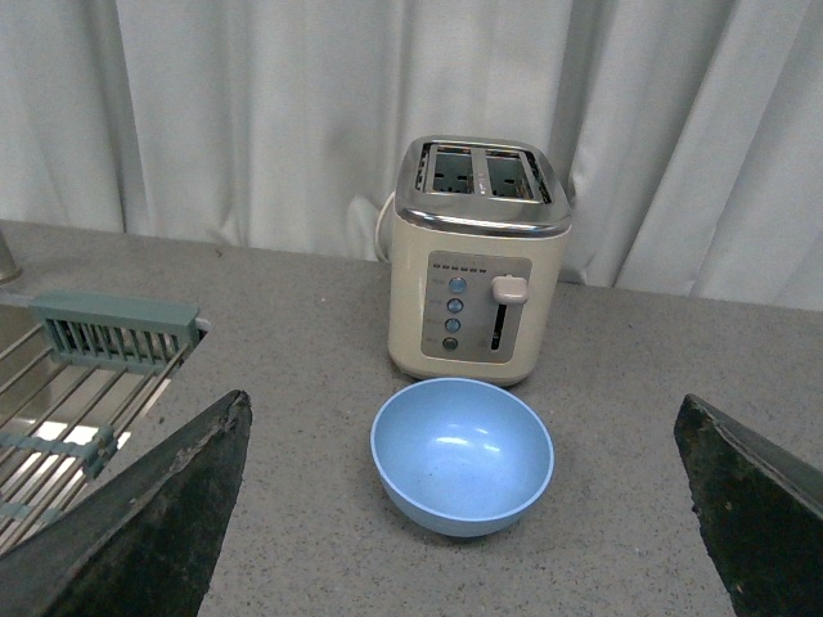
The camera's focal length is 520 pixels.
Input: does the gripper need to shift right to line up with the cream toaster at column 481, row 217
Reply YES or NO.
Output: YES.
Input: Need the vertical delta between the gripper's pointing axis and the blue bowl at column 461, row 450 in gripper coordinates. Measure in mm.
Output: Down 247 millimeters.
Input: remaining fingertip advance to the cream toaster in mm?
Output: 311 millimeters.
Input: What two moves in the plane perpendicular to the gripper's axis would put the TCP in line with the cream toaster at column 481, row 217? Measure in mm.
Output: Right 46 millimeters, down 69 millimeters.
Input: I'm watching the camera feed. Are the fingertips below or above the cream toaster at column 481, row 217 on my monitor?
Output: Below.
